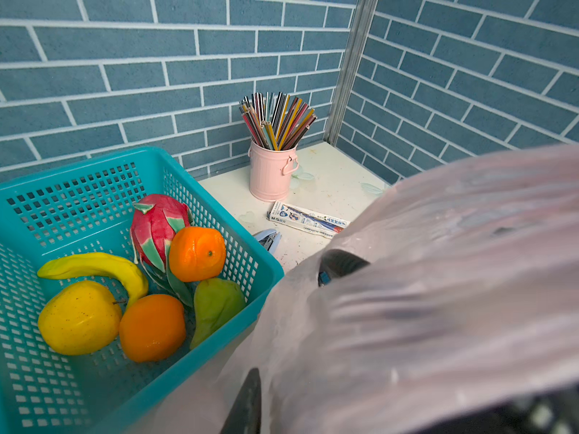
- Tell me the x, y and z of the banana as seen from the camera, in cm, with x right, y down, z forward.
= (-26.6, 3.5, 34.5)
